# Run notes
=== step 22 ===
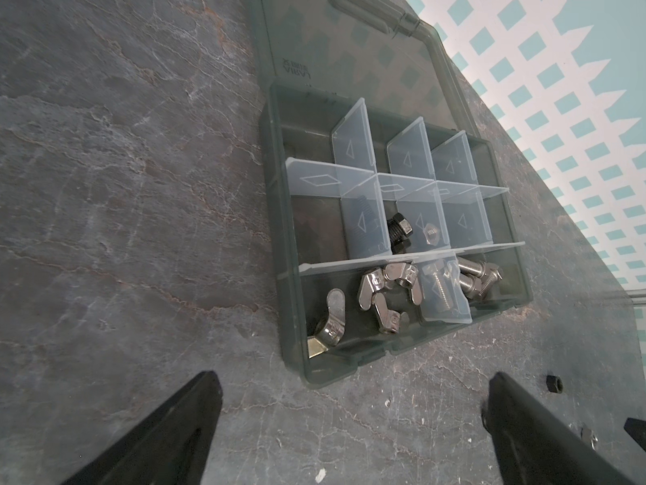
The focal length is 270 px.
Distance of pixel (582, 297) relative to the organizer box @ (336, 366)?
A string stretched from the organizer box @ (336, 366) to pixel (582, 297) would measure 0.588 metres.
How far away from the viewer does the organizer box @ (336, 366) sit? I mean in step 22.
The distance from the camera to the organizer box @ (336, 366) is 0.179 metres.
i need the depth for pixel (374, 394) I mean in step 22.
The scene depth at pixel (374, 394) is 0.232 metres.
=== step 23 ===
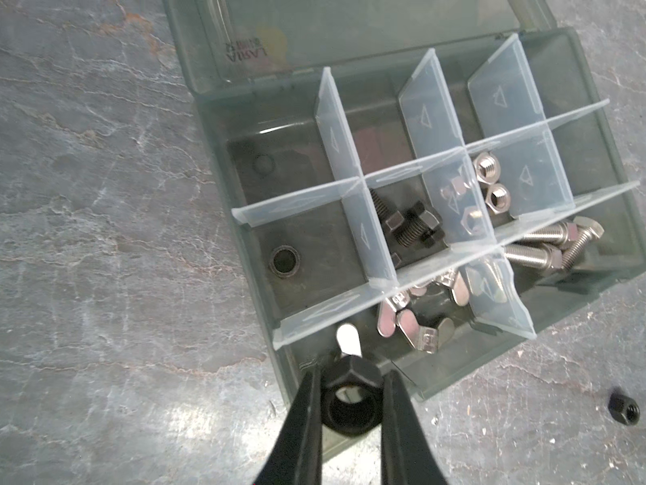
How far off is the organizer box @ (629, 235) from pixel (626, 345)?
The direct distance between pixel (626, 345) and the organizer box @ (629, 235) works out to 0.117 metres.
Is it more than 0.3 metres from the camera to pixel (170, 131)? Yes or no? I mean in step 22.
no
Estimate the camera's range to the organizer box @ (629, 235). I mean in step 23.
Relative to the camera, the organizer box @ (629, 235) sits at a depth of 0.201 metres.
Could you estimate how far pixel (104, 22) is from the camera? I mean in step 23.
The z-distance from the camera to pixel (104, 22) is 0.196 metres.
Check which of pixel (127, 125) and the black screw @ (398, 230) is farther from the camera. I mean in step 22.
Ranking pixel (127, 125) and the black screw @ (398, 230) by depth, the farther comes out as the black screw @ (398, 230).
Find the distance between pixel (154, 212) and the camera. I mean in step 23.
Measured from the camera, pixel (154, 212) is 0.191 metres away.
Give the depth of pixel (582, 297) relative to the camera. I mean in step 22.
From the lens, pixel (582, 297) is about 0.483 metres away.
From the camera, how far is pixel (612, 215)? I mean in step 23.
Pixel (612, 215) appears at a camera distance of 0.208 metres.
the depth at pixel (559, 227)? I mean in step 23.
The estimated depth of pixel (559, 227) from the camera is 0.214 metres.
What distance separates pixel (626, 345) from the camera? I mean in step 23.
The estimated depth of pixel (626, 345) from the camera is 0.241 metres.
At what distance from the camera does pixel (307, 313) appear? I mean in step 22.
The distance from the camera to pixel (307, 313) is 0.217 metres.
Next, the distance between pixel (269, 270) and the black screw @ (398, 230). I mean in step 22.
The straight-line distance between pixel (269, 270) and the black screw @ (398, 230) is 0.122 metres.
